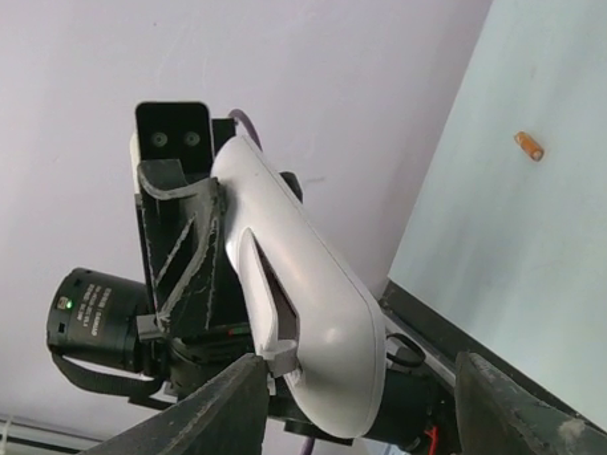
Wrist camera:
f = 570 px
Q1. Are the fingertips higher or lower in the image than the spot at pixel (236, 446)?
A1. higher

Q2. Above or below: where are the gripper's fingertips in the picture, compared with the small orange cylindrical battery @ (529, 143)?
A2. below

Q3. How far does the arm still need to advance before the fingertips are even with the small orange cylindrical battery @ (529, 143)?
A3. around 323 millimeters

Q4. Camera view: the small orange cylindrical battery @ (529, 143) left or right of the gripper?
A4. right

